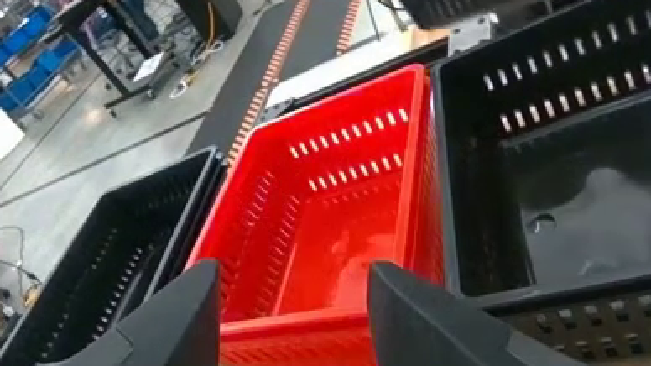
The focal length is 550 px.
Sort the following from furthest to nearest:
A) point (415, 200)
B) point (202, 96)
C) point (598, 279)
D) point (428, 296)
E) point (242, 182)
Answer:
point (202, 96) > point (242, 182) > point (415, 200) > point (598, 279) > point (428, 296)

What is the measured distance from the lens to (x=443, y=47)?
2.327 feet

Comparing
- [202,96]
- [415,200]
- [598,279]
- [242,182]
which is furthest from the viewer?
[202,96]

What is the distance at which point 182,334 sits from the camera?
2.77 inches

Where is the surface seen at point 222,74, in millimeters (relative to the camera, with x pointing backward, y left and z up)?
(-3537, 690, 714)

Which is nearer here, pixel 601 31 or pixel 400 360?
pixel 400 360

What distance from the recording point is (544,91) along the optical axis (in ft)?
0.927

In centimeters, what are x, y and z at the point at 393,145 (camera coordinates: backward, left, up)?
(-31.3, -3.6, 2.1)

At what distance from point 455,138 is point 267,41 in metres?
3.486

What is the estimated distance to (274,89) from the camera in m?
2.922

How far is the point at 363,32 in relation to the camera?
2.903m

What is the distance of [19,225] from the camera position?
135.97 inches

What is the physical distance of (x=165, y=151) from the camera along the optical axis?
3.088 metres

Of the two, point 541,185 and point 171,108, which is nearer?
point 541,185

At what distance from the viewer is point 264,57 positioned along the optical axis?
11.049 ft

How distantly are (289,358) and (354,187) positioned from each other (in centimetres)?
12.9

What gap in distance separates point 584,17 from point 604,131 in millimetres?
54

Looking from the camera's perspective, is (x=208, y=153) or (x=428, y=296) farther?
(x=208, y=153)

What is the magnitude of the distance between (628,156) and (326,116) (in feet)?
0.474

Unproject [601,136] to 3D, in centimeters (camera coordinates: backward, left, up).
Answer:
(-27.6, -12.8, 2.2)

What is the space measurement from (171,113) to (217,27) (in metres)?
0.898

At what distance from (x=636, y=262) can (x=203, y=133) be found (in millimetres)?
2910

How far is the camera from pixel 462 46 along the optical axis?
67.6 centimetres
